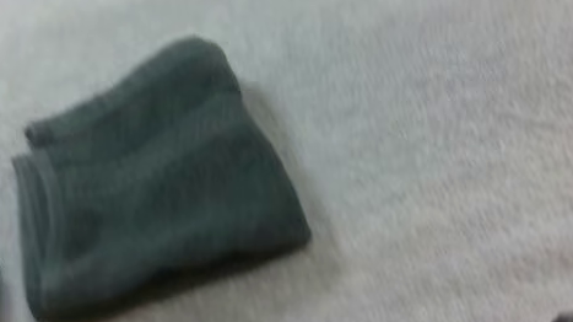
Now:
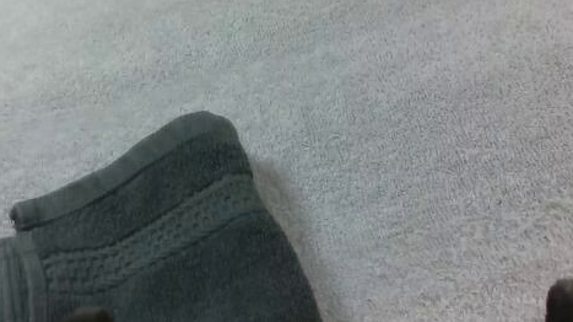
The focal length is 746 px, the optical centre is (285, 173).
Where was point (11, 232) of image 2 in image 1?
[26, 150]
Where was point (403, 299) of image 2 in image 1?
[374, 198]
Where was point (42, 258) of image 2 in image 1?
[56, 171]
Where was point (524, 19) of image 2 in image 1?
out of view
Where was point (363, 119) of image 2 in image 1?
[340, 44]
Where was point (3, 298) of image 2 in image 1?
[23, 206]
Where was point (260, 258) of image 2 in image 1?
[250, 166]
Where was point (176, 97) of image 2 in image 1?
[168, 28]
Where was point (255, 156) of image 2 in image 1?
[243, 78]
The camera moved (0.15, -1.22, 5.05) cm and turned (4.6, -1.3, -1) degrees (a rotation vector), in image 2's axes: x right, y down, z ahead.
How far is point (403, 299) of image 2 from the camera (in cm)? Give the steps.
Same point in image 1: (374, 198)
Lens distortion: small
With the camera's turn undone = (374, 198) rotated by (-4.6, 1.3, 1) degrees = (391, 260)
Parallax in y = 260 − 299 = -39 px
Pixels from centre = 260 − 173 = 87 px
Depth = (focal length × move down − pixels from centre × move ahead) / parallax = (746 × (-1.22) − 87 × 5.05) / (-39) = (-910.12 − 439.35) / (-39) = -1349.47 / (-39) = 34.6 cm
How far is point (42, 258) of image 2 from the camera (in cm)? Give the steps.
Same point in image 1: (56, 171)
Lens distortion: small
With the camera's turn undone = (56, 171) rotated by (-4.6, 1.3, 1) degrees = (73, 227)
Parallax in x = 73 − 42 = 31 px
Pixels from centre = 73 − 285 = -212 px
Depth = (focal length × move right − pixels from centre × move ahead) / parallax = (746 × 0.15 − (-212) × 5.05) / 31 = (111.9 − (-1070.6)) / 31 = 1182.5 / 31 = 38.1 cm
